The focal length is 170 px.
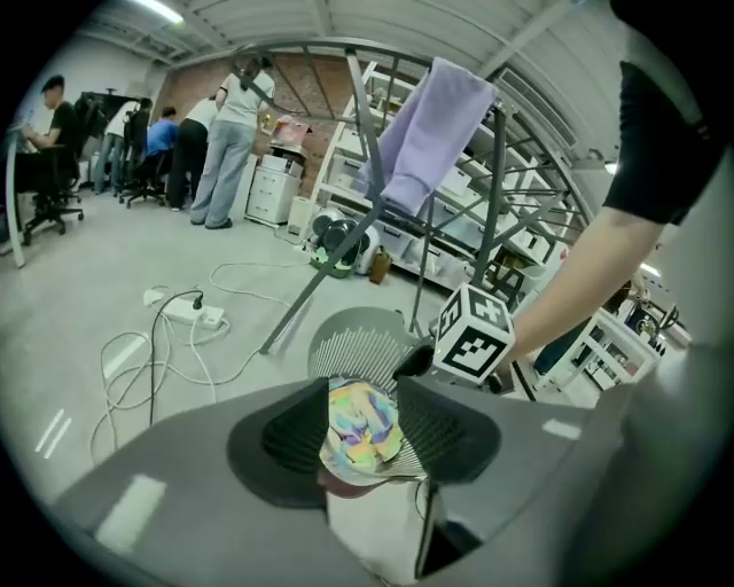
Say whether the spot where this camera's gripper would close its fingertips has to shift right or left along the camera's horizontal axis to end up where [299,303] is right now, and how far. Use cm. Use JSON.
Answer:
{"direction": "left", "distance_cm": 17.4}

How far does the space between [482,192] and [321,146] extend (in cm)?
214.0

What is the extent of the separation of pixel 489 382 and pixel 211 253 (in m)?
1.329

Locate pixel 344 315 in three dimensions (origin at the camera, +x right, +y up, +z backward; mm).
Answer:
(-44, -50, -389)

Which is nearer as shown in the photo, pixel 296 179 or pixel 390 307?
pixel 390 307

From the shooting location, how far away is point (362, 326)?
0.434 m

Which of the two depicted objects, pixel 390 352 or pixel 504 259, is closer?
pixel 390 352

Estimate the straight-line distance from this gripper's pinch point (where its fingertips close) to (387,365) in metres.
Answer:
0.398

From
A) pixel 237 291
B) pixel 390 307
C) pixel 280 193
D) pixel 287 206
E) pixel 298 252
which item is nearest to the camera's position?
pixel 237 291

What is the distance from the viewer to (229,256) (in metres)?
0.909

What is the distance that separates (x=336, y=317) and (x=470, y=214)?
189.5cm

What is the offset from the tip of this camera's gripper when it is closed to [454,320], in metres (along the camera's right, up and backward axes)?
(0.084, 0.026, -0.054)

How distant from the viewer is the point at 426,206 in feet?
5.041

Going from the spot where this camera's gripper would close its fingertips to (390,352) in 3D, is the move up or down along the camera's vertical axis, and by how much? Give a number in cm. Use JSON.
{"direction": "down", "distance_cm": 11.2}

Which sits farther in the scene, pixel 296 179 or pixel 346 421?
pixel 296 179

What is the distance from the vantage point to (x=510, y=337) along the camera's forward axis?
0.446ft

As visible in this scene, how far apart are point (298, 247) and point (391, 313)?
4.113 ft

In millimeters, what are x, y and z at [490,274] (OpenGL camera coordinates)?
(1194, 182, -1431)

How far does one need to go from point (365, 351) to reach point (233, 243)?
4.068 feet

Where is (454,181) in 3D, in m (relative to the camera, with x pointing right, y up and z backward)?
(0.841, 1.045, -1.345)

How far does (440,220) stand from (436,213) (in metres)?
0.083

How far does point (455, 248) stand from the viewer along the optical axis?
1.679 meters

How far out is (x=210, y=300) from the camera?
1.871 ft

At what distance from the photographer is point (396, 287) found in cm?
154.6

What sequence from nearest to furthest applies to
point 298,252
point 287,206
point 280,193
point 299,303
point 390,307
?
point 299,303, point 390,307, point 298,252, point 280,193, point 287,206

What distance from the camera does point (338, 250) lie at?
1.205 ft

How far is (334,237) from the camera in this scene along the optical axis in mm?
1128
